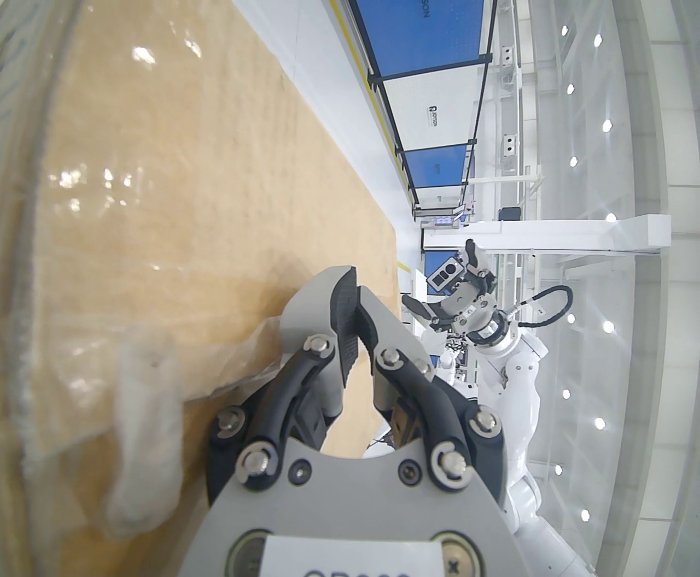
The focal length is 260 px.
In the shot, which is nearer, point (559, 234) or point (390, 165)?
point (390, 165)

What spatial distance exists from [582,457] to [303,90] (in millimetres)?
10576

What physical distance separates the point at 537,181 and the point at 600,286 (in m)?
3.564

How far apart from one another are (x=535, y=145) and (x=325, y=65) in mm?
8317

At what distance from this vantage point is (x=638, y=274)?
20.477 feet

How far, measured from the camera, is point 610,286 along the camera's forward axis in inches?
274.05

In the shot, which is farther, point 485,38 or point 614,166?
point 614,166

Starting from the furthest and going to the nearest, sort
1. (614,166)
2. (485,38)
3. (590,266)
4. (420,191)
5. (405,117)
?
(590,266), (614,166), (420,191), (405,117), (485,38)

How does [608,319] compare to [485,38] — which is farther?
[608,319]

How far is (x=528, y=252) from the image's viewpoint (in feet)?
22.731

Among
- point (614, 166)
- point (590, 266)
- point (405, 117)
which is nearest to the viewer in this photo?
point (405, 117)

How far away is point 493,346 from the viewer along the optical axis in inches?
16.47

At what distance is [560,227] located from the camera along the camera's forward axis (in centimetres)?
634.7

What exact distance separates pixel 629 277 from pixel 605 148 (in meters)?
3.523

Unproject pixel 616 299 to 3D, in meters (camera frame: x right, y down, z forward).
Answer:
(7.104, 0.306, 6.771)

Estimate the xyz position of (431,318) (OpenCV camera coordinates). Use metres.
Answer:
(0.123, 0.050, 0.436)

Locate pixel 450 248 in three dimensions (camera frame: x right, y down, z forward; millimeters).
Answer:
(2656, -1127, 7483)

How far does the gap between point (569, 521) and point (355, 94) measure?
1116.0 centimetres

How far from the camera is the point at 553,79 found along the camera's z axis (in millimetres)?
6954

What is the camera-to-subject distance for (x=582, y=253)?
6.452m

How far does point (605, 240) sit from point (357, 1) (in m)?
7.428

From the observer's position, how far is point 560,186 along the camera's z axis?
7.330 m

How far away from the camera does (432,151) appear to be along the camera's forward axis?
3674 millimetres
